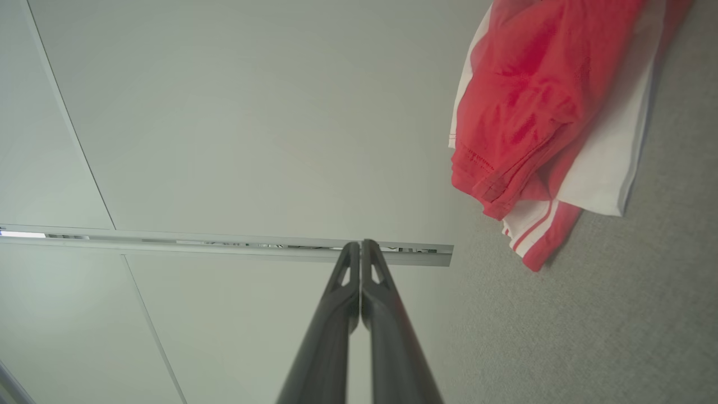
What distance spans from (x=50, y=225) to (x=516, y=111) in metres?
1.157

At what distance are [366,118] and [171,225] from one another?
607 millimetres

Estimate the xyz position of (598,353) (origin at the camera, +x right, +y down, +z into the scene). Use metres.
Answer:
(0.142, 0.090, 0.156)

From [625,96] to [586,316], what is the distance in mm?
131

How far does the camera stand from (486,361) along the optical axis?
0.975ft

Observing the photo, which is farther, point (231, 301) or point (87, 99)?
point (231, 301)

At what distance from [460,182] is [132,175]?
0.814 meters

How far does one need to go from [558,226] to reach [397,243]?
1.917 ft

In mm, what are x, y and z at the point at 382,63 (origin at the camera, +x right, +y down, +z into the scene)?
(53, -288, 576)

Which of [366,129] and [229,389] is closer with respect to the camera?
[366,129]

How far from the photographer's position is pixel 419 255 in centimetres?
76.9

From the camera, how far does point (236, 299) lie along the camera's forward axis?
0.840m

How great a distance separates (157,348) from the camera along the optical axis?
0.937 metres

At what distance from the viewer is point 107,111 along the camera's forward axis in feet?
2.097

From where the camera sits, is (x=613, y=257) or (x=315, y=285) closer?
(x=613, y=257)

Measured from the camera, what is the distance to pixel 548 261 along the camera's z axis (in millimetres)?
202

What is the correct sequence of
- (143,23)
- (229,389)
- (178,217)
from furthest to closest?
(229,389)
(178,217)
(143,23)

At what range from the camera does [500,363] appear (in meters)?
0.265

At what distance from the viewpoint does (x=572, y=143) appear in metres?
0.179

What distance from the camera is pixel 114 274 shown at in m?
0.803

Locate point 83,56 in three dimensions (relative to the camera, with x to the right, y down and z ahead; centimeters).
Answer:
(-61.9, -32.5, 58.9)

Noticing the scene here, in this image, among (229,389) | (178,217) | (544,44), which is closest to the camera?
(544,44)

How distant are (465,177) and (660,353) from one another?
0.549ft
